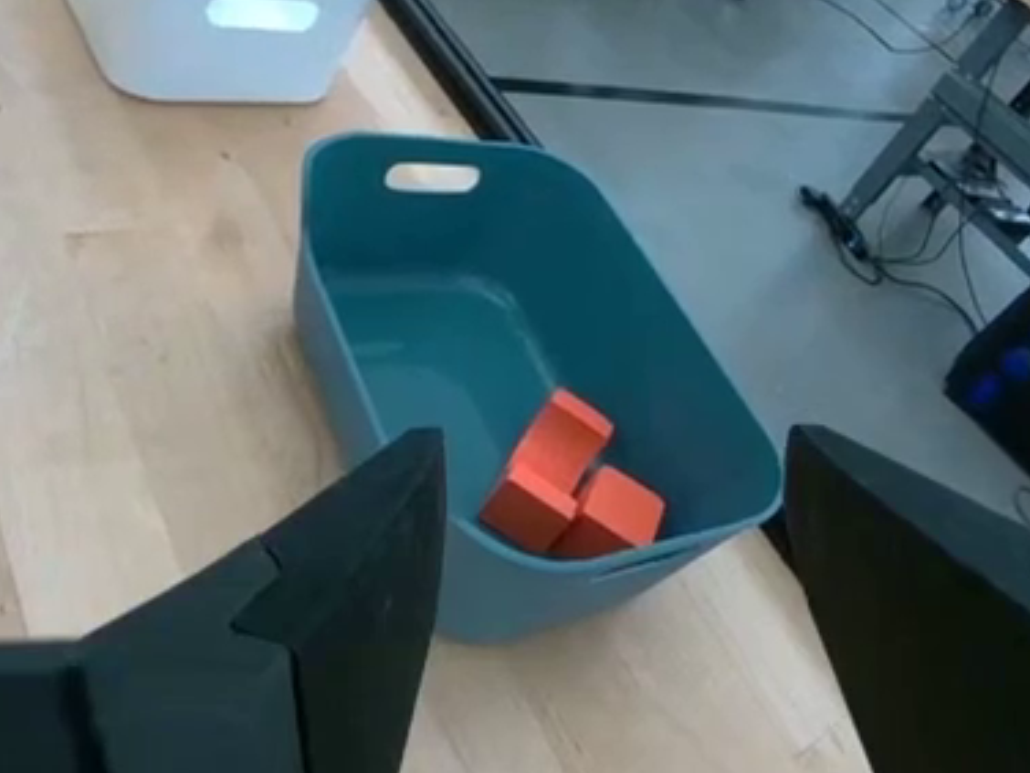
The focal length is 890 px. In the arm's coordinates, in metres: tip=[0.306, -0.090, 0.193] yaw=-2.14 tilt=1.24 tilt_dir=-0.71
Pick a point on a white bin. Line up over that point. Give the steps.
White bin: at (228, 26)
Where the gripper would land: below the image
Error right in the image: about -0.107 m
Error up in the image: about 0.341 m
Image right, in the arm's axes = (cos(yaw), sin(yaw)) = (cos(-2.14), sin(-2.14)) = (-0.539, -0.842)
Image up, in the arm's axes = (-sin(yaw), cos(yaw)) = (0.842, -0.539)
Move = error right * image right + error up * image up = -0.107 * (-0.539, -0.842) + 0.341 * (0.842, -0.539) = (0.345, -0.094) m
Target = tip + move = (0.306, -0.090) + (0.345, -0.094) = (0.651, -0.184) m
Distance to move = sqrt(0.345^2 + (-0.094)^2) = 0.358 m
Lined up already (within 0.02 m)? 0.358 >= 0.02, so no
